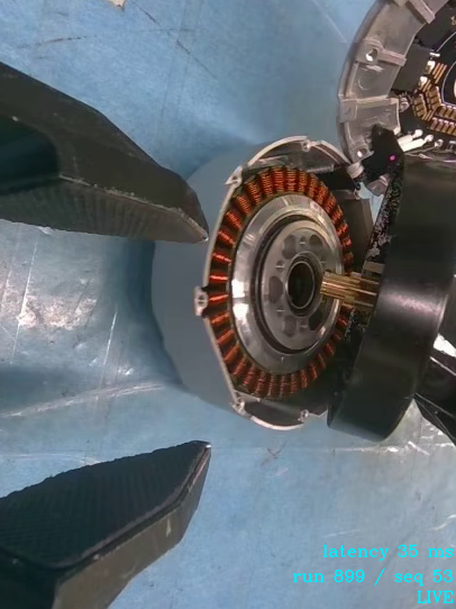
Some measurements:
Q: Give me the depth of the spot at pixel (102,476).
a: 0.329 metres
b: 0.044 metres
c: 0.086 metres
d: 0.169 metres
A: c
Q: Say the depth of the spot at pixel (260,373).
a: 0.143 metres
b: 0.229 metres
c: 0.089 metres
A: a
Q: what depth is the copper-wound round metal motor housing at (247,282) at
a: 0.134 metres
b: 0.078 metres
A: a
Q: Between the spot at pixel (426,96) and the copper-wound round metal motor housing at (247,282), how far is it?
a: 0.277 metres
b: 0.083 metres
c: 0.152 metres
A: b
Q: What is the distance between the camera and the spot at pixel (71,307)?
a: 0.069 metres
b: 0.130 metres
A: b
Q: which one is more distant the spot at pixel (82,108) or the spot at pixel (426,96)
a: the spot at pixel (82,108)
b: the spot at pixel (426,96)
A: b
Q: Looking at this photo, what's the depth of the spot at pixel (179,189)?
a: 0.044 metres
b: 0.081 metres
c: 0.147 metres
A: b
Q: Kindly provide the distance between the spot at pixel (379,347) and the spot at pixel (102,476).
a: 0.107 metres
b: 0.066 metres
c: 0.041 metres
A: b
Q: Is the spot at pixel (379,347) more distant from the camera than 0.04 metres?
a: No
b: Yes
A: b
